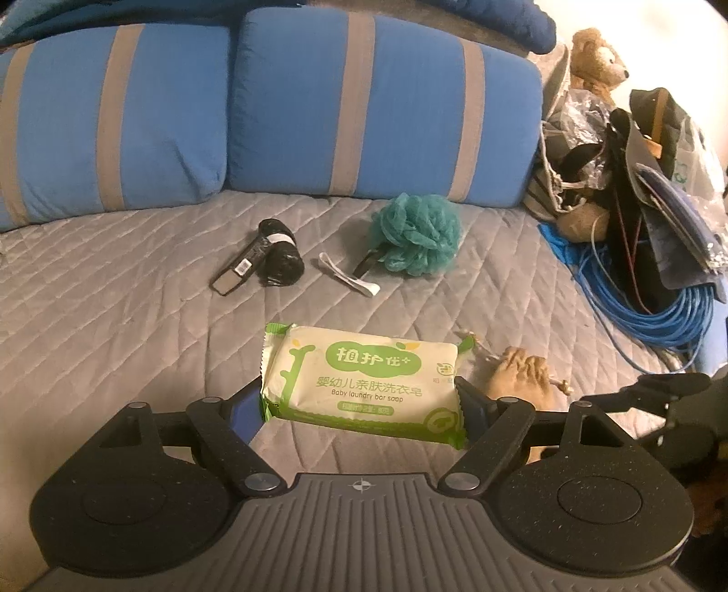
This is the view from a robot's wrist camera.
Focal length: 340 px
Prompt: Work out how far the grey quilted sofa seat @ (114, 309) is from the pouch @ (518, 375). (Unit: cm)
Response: 46.7 cm

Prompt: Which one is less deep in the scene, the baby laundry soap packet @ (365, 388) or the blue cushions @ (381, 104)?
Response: the baby laundry soap packet

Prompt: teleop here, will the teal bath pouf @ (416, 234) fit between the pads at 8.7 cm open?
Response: nope

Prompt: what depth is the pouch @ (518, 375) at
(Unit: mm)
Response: 335 mm

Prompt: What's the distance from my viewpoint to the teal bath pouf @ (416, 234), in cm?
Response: 41.3 cm

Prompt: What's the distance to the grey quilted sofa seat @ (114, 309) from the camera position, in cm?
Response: 32.2 cm

